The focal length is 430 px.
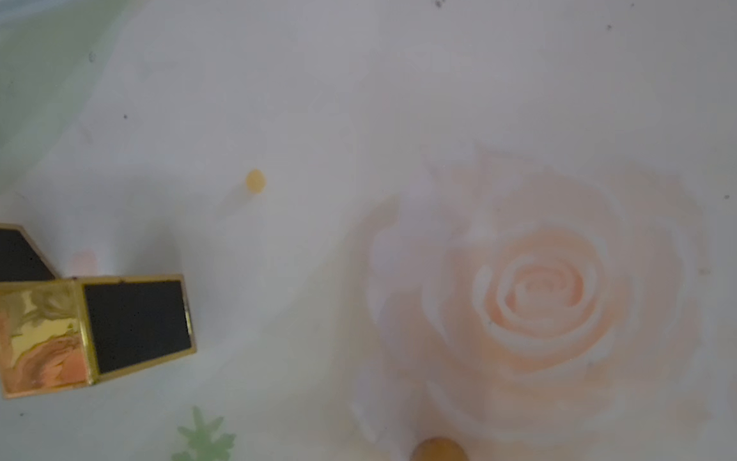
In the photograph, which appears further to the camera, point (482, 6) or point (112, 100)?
point (112, 100)

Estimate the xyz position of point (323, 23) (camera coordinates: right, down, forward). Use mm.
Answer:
(-12, -54, 133)

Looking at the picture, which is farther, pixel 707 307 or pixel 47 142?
pixel 47 142

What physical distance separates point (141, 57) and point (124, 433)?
4.22 inches

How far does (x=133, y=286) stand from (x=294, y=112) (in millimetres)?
62

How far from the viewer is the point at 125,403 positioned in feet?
0.457

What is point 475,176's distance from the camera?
0.121m

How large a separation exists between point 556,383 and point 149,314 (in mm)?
113

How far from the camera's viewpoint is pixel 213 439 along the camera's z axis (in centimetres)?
13.3

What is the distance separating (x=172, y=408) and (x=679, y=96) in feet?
0.555

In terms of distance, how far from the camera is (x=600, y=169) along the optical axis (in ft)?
0.374

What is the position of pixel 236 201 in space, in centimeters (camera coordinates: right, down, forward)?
(-3.8, -0.7, 13.6)

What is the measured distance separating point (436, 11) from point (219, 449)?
136 mm

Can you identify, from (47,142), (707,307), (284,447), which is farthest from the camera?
(47,142)

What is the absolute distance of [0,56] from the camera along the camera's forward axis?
6.07 inches

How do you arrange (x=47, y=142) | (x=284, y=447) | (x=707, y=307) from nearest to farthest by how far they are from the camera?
(x=707, y=307), (x=284, y=447), (x=47, y=142)

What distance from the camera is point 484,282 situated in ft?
0.389

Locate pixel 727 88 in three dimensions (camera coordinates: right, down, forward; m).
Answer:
(0.096, -0.035, 0.109)

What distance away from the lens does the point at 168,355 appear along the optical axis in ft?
0.409

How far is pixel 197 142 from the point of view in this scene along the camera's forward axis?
0.139 meters

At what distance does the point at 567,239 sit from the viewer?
115mm

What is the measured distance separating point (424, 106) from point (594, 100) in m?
0.047

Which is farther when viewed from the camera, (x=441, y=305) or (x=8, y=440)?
(x=8, y=440)
